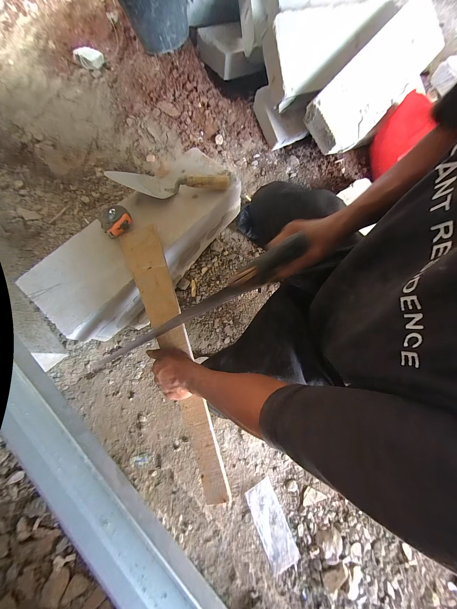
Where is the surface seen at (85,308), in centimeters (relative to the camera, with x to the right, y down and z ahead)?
(-32.4, 1.0, 47.0)

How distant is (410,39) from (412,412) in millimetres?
1249

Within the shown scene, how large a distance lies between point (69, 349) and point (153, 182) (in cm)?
53.4

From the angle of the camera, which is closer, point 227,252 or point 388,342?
point 388,342

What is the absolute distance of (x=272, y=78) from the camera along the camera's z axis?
2.225ft

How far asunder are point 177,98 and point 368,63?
684 mm

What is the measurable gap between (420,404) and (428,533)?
0.071 metres

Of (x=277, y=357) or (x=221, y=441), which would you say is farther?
(x=221, y=441)

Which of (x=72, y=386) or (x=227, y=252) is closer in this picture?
(x=72, y=386)

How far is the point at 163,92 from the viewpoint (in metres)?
0.822

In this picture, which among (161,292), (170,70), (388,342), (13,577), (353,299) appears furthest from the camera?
(170,70)

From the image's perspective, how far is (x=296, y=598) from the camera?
52.4 cm

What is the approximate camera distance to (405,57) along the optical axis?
727 mm

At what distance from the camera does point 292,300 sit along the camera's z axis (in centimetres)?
43.5

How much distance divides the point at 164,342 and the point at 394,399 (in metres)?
0.389

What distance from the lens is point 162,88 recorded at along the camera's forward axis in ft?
2.686

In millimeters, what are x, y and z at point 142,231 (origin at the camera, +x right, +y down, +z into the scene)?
(-212, -179, 510)

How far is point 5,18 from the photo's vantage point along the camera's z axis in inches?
42.02

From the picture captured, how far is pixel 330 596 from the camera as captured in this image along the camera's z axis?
52.6 cm

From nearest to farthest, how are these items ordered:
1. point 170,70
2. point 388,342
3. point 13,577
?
point 388,342 → point 13,577 → point 170,70

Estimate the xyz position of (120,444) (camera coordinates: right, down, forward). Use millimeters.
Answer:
(-307, 398, 592)

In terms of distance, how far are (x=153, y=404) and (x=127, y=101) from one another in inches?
45.40

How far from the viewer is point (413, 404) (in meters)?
0.148
